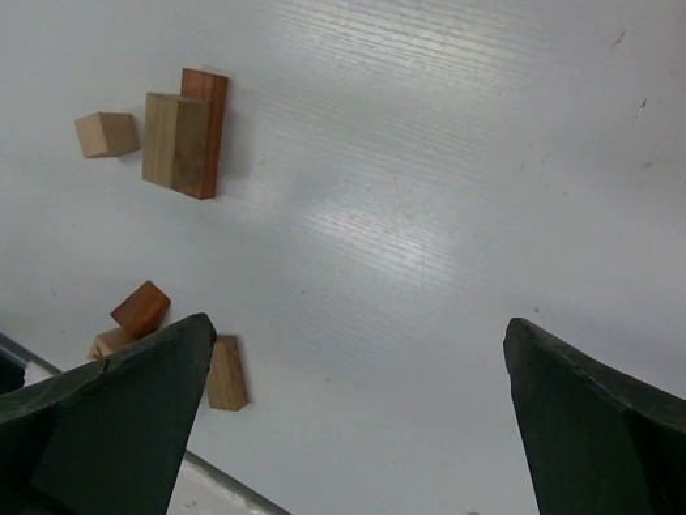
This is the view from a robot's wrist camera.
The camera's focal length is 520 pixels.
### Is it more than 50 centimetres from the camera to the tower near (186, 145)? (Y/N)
N

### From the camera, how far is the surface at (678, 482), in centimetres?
About 6.0 centimetres

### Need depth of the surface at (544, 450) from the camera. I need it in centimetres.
About 10.9 centimetres

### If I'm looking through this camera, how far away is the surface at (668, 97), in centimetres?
About 24.5 centimetres

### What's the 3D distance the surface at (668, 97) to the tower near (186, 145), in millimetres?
About 289 millimetres

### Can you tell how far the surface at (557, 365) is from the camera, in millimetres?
About 101 millimetres

